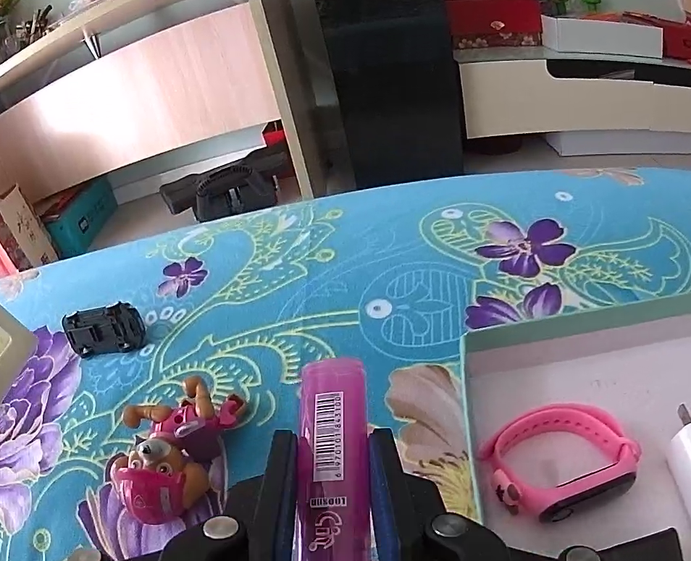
farther object (the point at <478, 553> | the point at <634, 153>) = point at <634, 153>
the point at <366, 329>-the point at <208, 213> closer to camera = point at <366, 329>
the point at <80, 21>/the point at <156, 98> closer to camera = point at <80, 21>
measured depth of the point at <159, 112> (mm) = 1276
the point at <159, 112> / the point at <366, 329> distance (mm) = 1324
